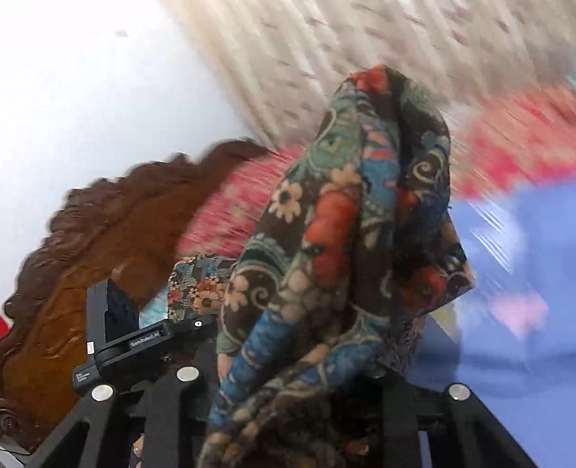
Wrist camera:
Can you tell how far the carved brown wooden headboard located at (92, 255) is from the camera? about 81.6 centimeters
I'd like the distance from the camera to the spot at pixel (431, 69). about 75.8 centimeters
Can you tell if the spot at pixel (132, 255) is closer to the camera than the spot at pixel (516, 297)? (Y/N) N
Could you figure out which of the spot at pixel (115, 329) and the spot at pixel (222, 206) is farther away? the spot at pixel (222, 206)
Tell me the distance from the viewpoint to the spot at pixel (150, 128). about 102.3 centimeters
